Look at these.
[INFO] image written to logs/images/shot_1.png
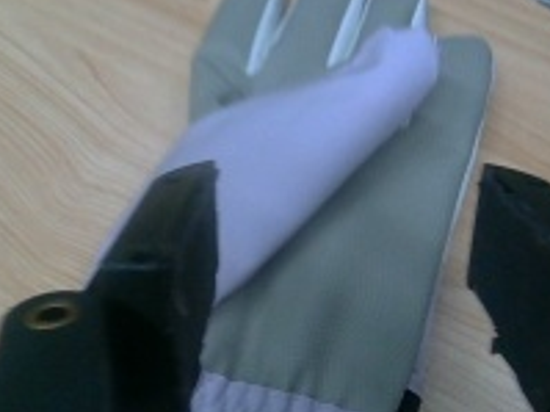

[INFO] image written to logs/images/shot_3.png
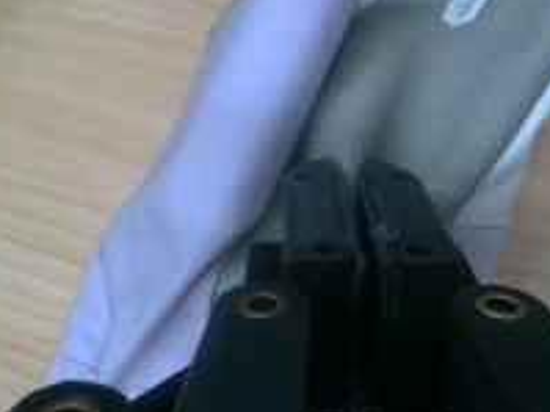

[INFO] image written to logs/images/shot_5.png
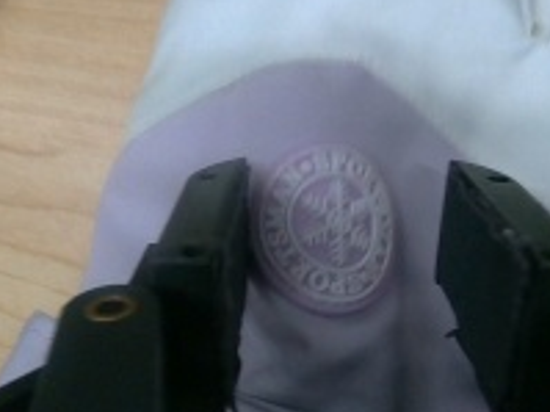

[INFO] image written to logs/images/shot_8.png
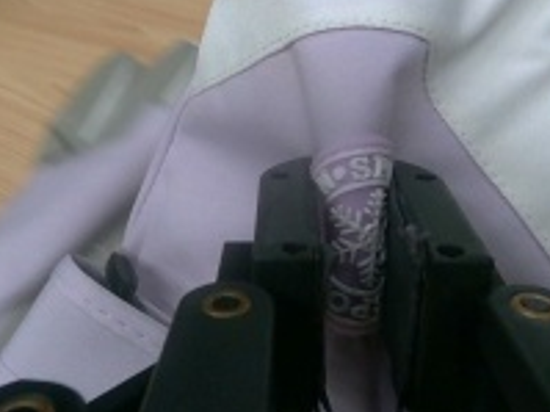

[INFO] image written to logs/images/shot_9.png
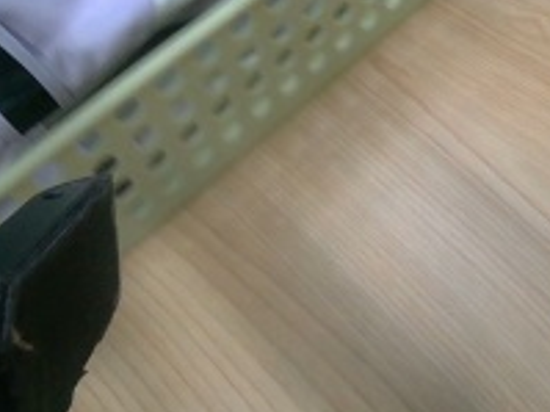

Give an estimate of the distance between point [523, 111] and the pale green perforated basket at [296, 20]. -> 10.2 centimetres
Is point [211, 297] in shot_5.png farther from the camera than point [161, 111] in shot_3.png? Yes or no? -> No
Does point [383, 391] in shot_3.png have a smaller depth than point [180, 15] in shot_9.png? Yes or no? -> Yes
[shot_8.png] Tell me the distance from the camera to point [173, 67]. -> 32.4 centimetres
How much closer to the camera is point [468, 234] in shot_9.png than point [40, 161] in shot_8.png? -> 10.6 centimetres
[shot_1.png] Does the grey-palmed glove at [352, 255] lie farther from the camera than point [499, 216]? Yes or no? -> Yes
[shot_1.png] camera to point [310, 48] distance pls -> 22.4 centimetres
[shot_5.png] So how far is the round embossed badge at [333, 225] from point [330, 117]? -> 2.4 centimetres
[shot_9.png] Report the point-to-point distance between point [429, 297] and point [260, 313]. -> 6.0 centimetres
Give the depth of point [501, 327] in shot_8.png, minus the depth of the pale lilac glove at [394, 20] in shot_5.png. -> -6.8 centimetres
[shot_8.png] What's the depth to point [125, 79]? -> 33.4 centimetres
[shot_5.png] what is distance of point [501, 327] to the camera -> 7.7 centimetres
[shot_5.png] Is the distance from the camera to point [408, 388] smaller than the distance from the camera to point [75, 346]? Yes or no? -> No
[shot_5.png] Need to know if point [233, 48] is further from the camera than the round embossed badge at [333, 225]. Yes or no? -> Yes
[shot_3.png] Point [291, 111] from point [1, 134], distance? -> 15.1 centimetres
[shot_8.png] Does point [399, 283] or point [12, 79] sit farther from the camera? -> Point [12, 79]
